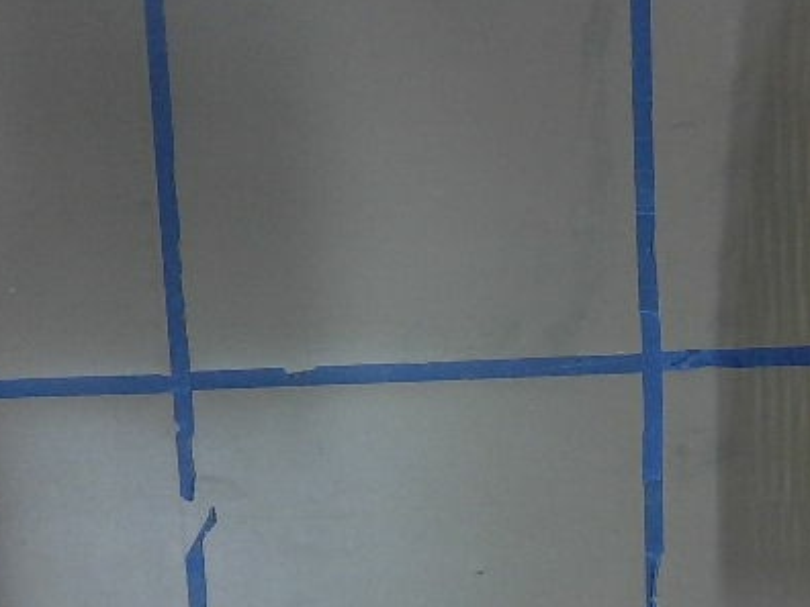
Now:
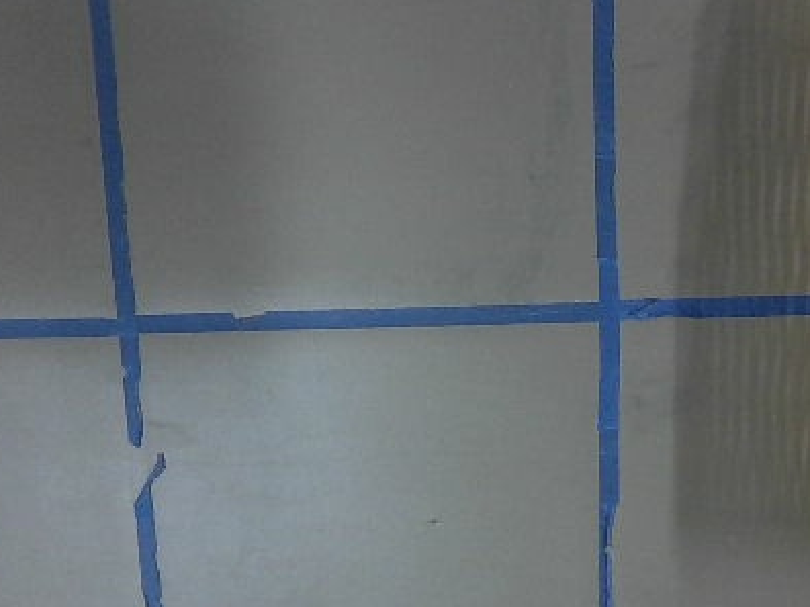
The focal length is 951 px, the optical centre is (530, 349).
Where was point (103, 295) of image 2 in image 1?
[158, 352]
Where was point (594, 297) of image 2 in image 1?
[637, 348]
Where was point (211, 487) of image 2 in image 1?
[261, 540]
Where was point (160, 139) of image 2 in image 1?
[216, 202]
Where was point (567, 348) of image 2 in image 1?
[611, 399]
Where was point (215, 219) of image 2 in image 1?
[268, 278]
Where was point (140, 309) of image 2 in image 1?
[194, 366]
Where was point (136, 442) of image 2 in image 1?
[187, 497]
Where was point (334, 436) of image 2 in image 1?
[382, 488]
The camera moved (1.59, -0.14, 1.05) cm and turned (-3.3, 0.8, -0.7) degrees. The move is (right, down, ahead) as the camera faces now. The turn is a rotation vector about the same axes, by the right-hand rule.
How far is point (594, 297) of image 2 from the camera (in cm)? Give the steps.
In image 1: (637, 348)
Lens distortion: small
Without the rotation = (637, 348) rotated by (3.3, -0.8, 0.7) degrees = (624, 294)
Shift in x = 624 - 594 = 30 px
Pixels from centre = 624 - 530 = 94 px
Depth = (focal length × move right - pixels from centre × move ahead) / shift = (951 × 1.59 - 94 × 1.05) / 30 = (1512.09 - 98.7) / 30 = 1413.39 / 30 = 47.1 cm
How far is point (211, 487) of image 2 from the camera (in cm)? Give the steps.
In image 1: (261, 540)
Lens distortion: small
Without the rotation = (261, 540) rotated by (3.3, -0.8, 0.7) degrees = (247, 481)
Shift in x = 247 - 211 = 36 px
Pixels from centre = 247 - 530 = -283 px
Depth = (focal length × move right - pixels from centre × move ahead) / shift = (951 × 1.59 - (-283) × 1.05) / 36 = (1512.09 - (-297.15)) / 36 = 1809.24 / 36 = 50.3 cm
